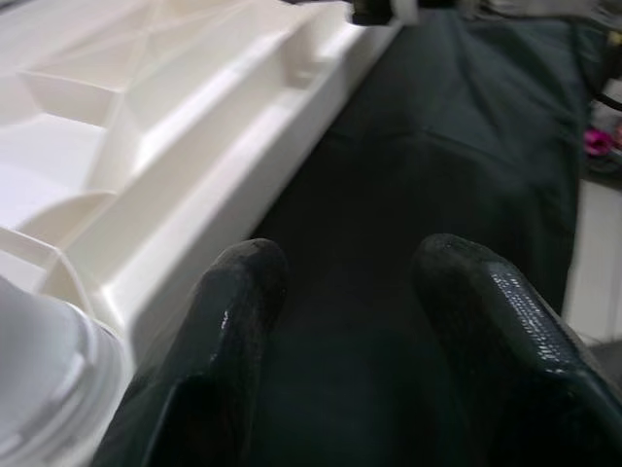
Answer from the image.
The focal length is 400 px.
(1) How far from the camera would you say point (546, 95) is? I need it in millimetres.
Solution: I'd estimate 302 millimetres.
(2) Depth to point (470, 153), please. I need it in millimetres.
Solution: Close to 256 millimetres.
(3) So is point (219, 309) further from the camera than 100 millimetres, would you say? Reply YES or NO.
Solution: NO
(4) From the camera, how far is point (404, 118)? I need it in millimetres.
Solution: Looks like 274 millimetres.
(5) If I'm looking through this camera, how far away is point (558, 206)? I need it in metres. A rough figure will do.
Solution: That's 0.23 metres.
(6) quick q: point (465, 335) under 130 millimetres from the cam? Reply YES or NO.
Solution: YES
